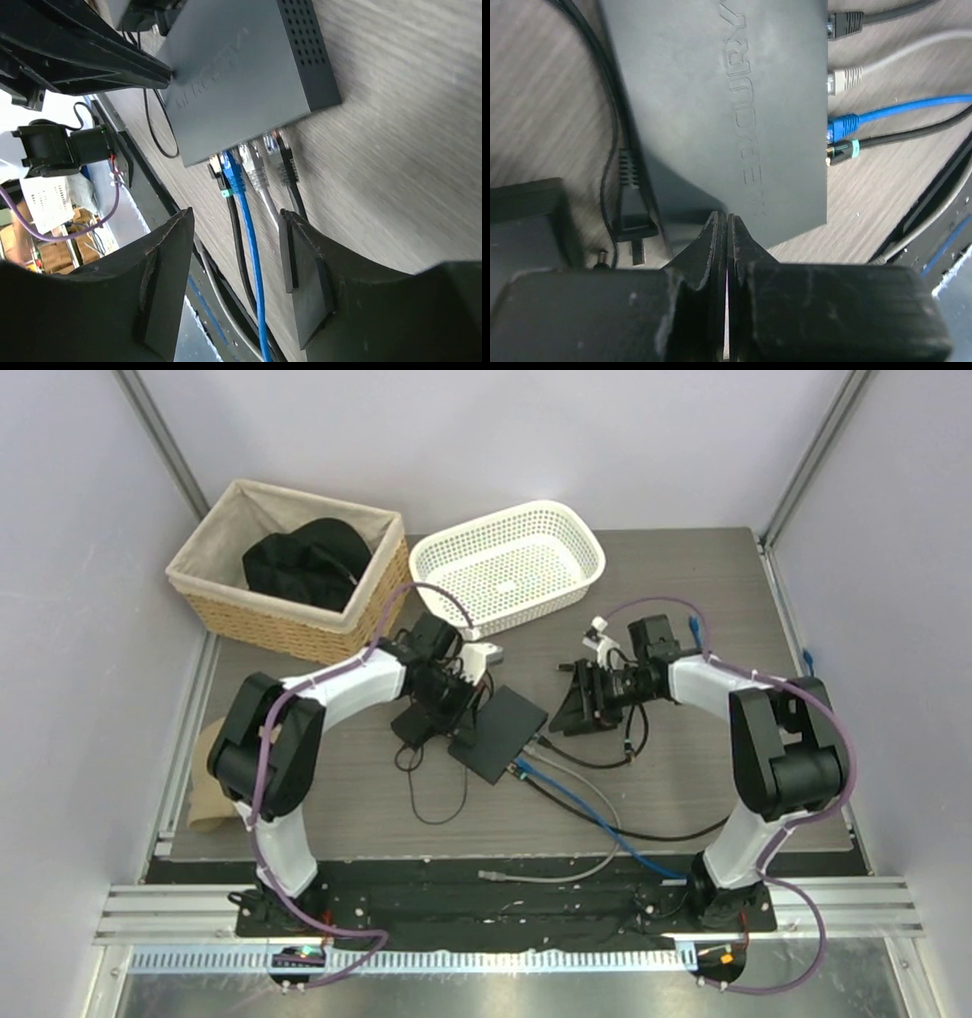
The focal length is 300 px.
estimated depth of point (287, 19) ... 13.7 cm
the switch at (241, 76) observed depth ... 16.9 cm
greater camera distance (point (235, 35), point (204, 227)) ... Point (204, 227)
the switch at (241, 76) to point (21, 187) dist ... 80.2 cm
point (408, 58) distance to camera ... 12.1 cm
point (21, 187) range from camera ... 74.0 cm
larger camera distance point (135, 143) or point (459, 240) ... Point (135, 143)
real distance point (459, 240) to point (287, 19) ... 12.4 cm
